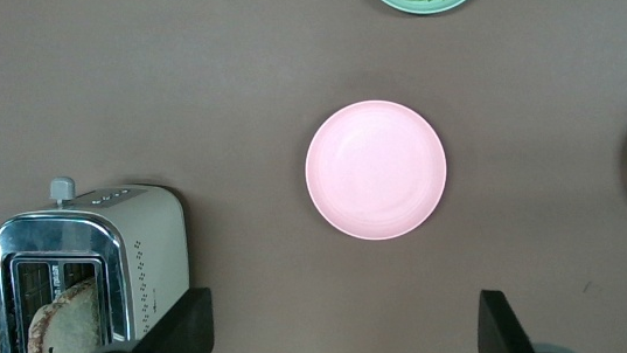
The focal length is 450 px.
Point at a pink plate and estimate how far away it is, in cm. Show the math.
Pixel: (376, 158)
Edge pixels: (306, 170), (445, 170)
Span in the image = 445 - 306 = 139 px
True span ≈ 19.7 cm
Distance from the camera = focal length * true span / span in the image = 450 * 19.7 / 139 = 63.8 cm
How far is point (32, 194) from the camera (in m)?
0.67
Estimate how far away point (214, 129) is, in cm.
66.0
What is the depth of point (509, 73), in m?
0.65
